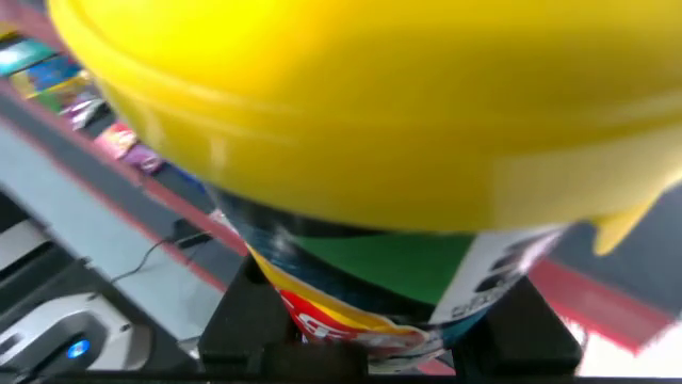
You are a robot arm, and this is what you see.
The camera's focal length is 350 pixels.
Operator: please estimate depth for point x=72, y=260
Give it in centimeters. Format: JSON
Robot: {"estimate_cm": 43.8}
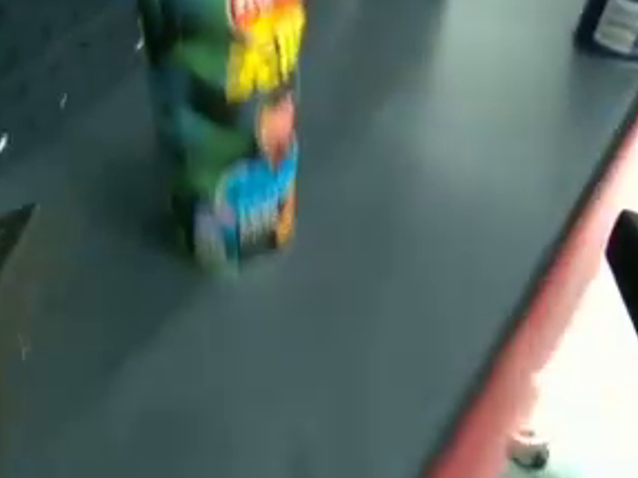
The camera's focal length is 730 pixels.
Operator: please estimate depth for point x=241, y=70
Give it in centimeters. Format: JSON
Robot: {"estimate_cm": 28.8}
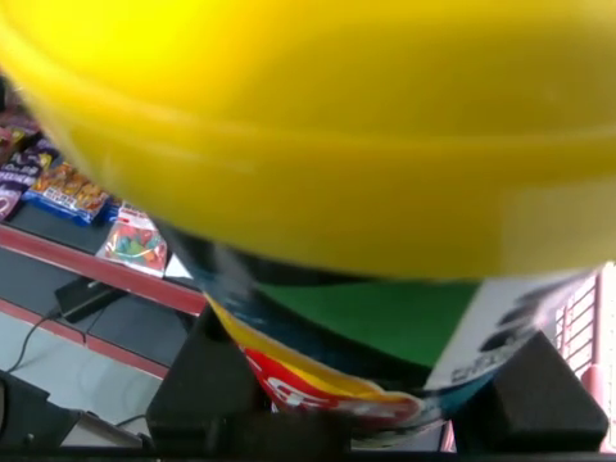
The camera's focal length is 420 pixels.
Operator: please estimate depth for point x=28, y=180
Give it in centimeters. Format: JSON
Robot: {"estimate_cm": 80.1}
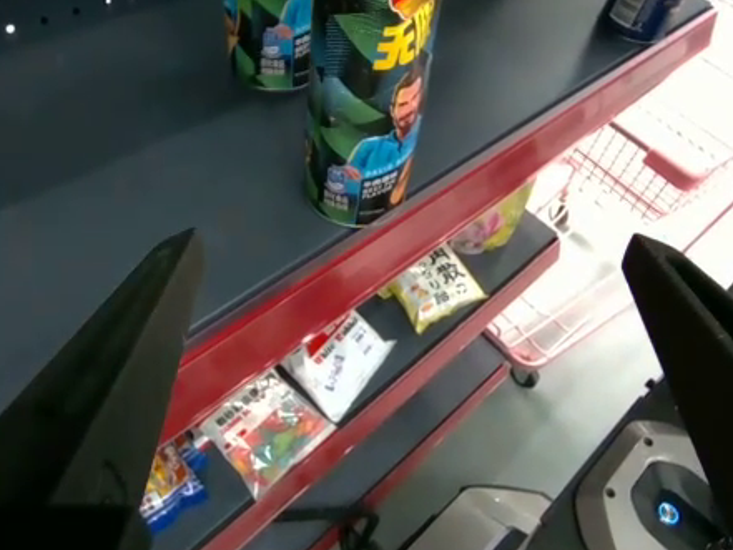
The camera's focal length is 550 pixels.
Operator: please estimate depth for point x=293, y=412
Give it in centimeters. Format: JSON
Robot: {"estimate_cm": 66.7}
